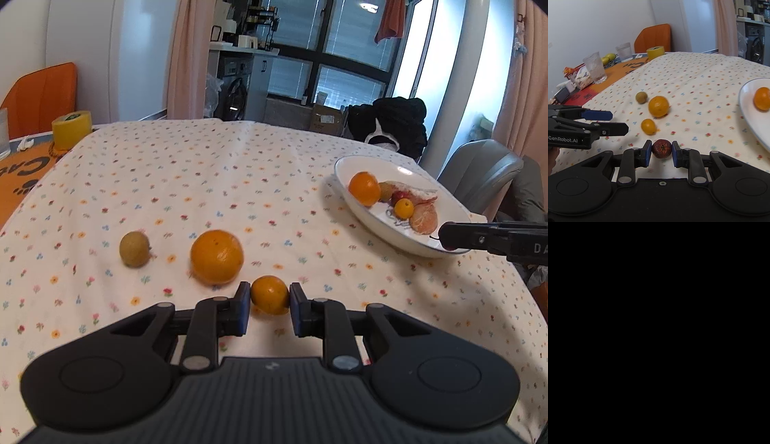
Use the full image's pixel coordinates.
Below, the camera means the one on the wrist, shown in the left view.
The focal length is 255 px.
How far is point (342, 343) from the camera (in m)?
0.069
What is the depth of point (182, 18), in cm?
77.0
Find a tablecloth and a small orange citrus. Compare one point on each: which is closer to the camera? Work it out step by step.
Tablecloth: pixel (205, 177), depth: about 29.7 cm
Small orange citrus: pixel (269, 294), depth: about 14.0 cm
Depths: 14.0 < 29.7
Closer: small orange citrus
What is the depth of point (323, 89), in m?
2.453
